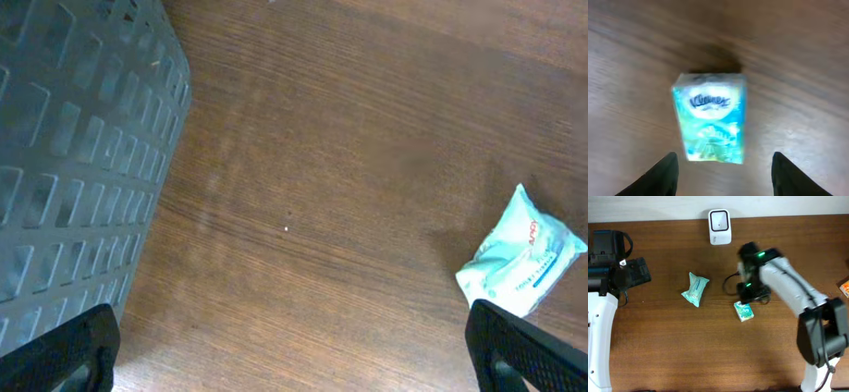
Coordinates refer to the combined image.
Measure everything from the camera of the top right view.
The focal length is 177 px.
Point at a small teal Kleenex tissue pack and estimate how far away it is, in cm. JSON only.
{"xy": [710, 118], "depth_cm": 13.8}
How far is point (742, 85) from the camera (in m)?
0.13
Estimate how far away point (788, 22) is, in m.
0.12
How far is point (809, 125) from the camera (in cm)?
15.9
